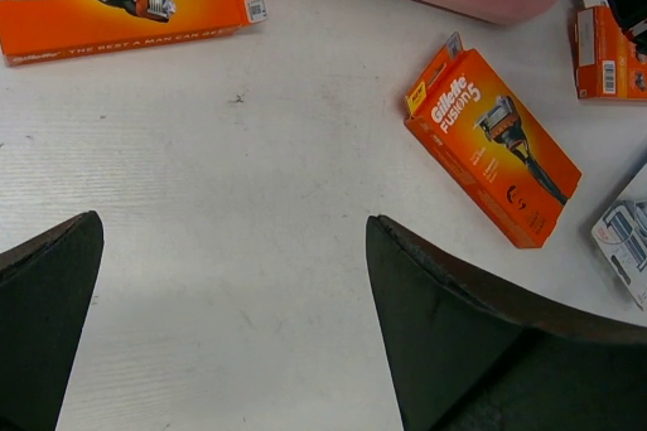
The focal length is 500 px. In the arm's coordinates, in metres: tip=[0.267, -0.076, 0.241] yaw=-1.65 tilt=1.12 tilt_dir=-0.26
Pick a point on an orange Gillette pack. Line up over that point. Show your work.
Orange Gillette pack: at (472, 122)
Where the gripper would land: (138, 245)
Gap right in the image ≈ 0.290 m
Gap up in the image ≈ 0.116 m
Image right, in the arm's axes = (cos(yaw), sin(yaw)) = (cos(-1.65), sin(-1.65)) = (-0.079, -0.997)
Image up, in the arm's axes = (-sin(yaw), cos(yaw)) = (0.997, -0.079)
Move = gap right × image right + gap up × image up = 0.290 × (-0.079, -0.997) + 0.116 × (0.997, -0.079) = (0.093, -0.298) m
Goal = tip + move = (0.267, -0.076) + (0.093, -0.298) = (0.360, -0.374) m
Distance to move = √(0.093² + (-0.298)²) = 0.312 m
Lined up before moving (within 0.02 m)? 0.312 ≥ 0.02, so no
